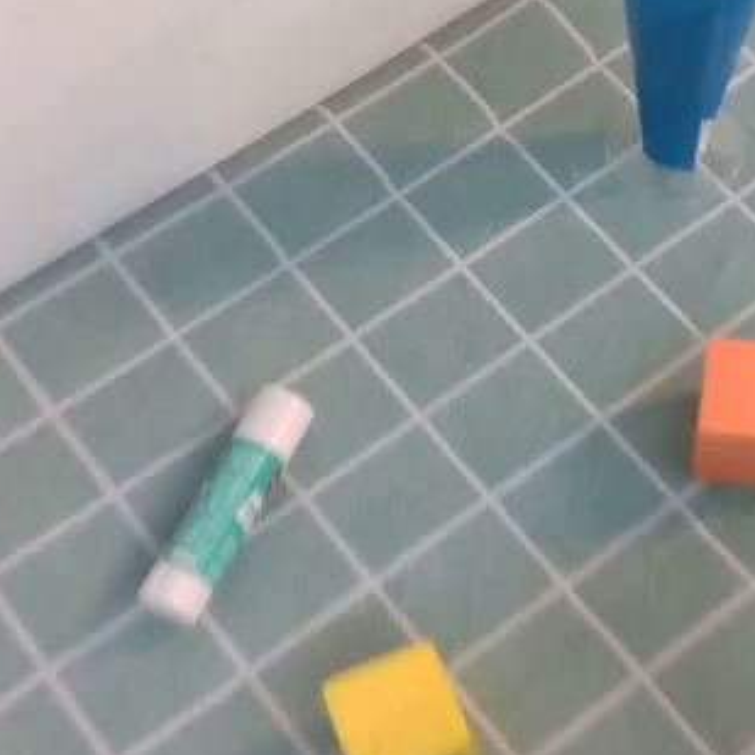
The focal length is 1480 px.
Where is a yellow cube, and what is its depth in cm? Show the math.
Location: (401, 729)
Edges: (342, 752), (458, 706)
Size in the image = sqrt((458 - 342)^2 + (752 - 706)^2) = 125 px
Real size: about 3.5 cm
Depth = focal length * real size / size in the image = 1480 * 3.5 / 125 = 41.4 cm
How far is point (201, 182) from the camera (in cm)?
54.9
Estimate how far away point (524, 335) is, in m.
0.52
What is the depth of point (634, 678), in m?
0.47
